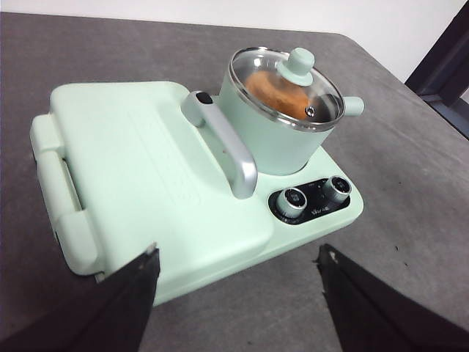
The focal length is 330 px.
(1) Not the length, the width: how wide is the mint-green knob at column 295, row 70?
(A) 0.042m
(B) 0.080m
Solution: A
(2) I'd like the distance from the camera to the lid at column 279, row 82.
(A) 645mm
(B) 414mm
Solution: B
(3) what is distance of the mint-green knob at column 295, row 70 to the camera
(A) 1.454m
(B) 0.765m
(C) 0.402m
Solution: C
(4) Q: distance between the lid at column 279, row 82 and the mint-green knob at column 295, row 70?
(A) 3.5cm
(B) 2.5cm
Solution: B
